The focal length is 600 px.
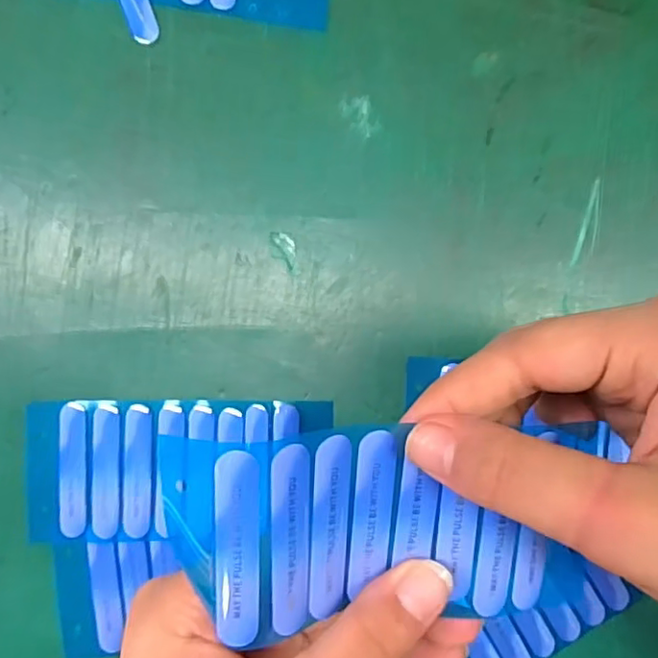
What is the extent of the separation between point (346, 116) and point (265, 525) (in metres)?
0.17

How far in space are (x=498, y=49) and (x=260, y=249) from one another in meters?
0.13

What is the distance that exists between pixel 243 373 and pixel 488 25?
173mm

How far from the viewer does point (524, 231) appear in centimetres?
24.1

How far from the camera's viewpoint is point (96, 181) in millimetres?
253

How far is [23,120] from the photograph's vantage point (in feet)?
0.84

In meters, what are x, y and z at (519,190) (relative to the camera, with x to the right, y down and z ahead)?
(0.079, -0.057, 0.242)

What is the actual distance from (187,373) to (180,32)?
0.446ft

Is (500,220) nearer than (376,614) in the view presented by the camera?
No

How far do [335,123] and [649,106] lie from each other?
0.426 feet

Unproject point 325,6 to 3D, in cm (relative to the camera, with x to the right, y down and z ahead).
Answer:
(0.0, -13.0, 24.9)

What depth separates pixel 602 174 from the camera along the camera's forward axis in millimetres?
239

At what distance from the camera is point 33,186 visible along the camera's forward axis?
0.836ft

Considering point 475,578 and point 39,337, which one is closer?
point 475,578

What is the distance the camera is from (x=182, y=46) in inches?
9.95

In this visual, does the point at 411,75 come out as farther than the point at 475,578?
Yes

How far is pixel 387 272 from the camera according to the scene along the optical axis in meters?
0.24

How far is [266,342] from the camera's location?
24.8 centimetres

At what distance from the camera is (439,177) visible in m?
0.24

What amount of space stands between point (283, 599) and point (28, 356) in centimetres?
15.7

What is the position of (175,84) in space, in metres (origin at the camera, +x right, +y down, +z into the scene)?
(-0.060, -0.098, 0.254)
